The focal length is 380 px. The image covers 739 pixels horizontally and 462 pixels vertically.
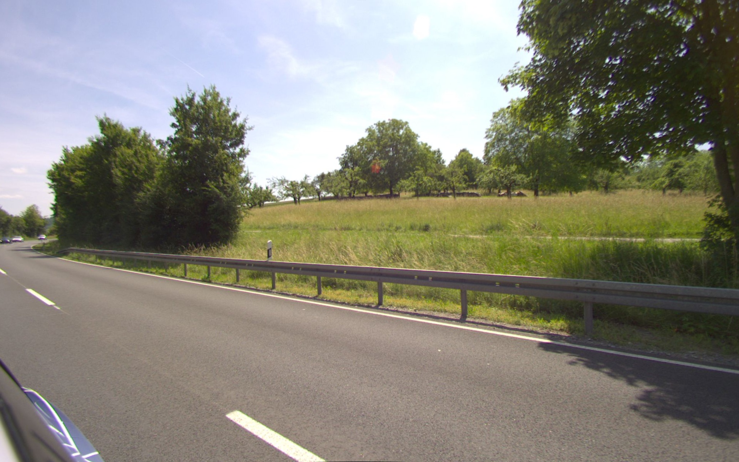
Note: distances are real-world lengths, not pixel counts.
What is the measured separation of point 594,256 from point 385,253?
659 centimetres

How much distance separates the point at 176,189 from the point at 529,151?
34.2m

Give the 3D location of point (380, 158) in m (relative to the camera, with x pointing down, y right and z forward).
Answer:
(-9.88, 2.47, 55.05)

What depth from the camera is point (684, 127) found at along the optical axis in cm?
855

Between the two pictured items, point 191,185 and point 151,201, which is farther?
point 151,201

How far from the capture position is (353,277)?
8.66 m

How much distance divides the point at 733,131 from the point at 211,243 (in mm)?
23797

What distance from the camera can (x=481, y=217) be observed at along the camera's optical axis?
22414mm

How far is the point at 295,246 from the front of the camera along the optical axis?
17.8m

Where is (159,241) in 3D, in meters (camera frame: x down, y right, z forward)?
(0.75, -13.58, 25.49)

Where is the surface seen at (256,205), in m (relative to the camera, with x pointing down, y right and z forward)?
(-3.47, -15.61, 56.02)

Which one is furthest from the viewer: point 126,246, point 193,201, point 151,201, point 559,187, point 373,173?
point 373,173

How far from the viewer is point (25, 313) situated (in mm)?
7916

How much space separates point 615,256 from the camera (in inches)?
364

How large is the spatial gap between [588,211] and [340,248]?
13.9m

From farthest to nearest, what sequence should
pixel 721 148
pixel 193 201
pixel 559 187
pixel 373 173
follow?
pixel 373 173
pixel 559 187
pixel 193 201
pixel 721 148

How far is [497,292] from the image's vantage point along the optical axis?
6.37m

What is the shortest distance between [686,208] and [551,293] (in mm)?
14307

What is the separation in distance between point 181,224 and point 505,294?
25.0 metres

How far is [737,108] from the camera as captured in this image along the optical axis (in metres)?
7.02

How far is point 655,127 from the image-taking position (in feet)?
27.8

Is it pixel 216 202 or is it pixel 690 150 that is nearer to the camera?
pixel 690 150

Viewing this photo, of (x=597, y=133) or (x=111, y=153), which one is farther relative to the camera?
(x=111, y=153)
